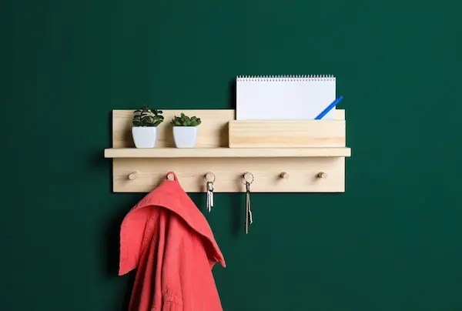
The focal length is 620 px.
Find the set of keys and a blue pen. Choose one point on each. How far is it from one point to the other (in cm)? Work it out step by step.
Set of keys: pixel (248, 206), depth ≈ 133.3 cm
Blue pen: pixel (329, 108), depth ≈ 132.9 cm
Offset across the image ≈ 27.1 cm
Depth offset = 133.3 − 132.9 = 0.4 cm
Distance = √(offset across the image² + depth offset²) = √(27.1² + 0.4²) = 27.1 cm
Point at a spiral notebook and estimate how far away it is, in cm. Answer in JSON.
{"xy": [284, 97], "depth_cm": 134.2}
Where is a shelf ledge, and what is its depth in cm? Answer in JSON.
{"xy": [229, 152], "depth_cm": 127.3}
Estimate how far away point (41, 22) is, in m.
1.380
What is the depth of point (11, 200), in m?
1.388
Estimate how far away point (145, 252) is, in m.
1.314
